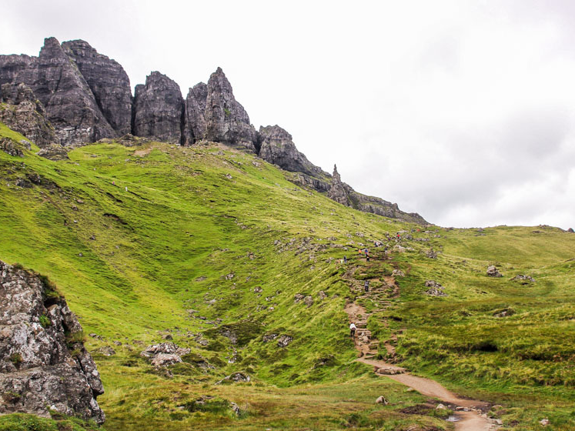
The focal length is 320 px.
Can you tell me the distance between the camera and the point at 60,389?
19.3 metres

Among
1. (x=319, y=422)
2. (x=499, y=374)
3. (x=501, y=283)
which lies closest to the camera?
(x=319, y=422)

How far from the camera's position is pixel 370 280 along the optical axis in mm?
69610

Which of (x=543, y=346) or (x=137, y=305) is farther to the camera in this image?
(x=137, y=305)

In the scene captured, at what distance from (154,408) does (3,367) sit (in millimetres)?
12975

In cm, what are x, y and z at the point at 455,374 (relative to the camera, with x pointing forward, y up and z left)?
(3566, -1760, -1860)

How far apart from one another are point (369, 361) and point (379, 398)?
1527 cm

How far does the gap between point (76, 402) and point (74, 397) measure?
0.35m

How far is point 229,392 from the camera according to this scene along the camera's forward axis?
3578 centimetres

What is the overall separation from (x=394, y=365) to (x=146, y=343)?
40392mm

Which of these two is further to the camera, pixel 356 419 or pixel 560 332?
pixel 560 332

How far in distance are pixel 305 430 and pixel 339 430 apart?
2250 mm

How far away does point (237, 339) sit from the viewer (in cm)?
6706

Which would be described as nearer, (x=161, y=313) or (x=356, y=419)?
(x=356, y=419)

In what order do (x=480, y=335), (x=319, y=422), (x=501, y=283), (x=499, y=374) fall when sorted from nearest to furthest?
(x=319, y=422) → (x=499, y=374) → (x=480, y=335) → (x=501, y=283)

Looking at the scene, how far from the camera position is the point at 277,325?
68311 mm

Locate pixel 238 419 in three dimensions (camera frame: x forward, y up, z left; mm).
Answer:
(25954, -16322, 3909)

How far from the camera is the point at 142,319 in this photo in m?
69.1

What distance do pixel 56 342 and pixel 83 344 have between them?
113 inches

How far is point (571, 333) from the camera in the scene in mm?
34922

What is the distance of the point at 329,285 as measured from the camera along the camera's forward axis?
70984 mm

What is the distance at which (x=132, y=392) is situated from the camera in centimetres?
3172

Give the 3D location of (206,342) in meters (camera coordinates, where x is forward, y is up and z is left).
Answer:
(63.79, -25.09, 15.80)
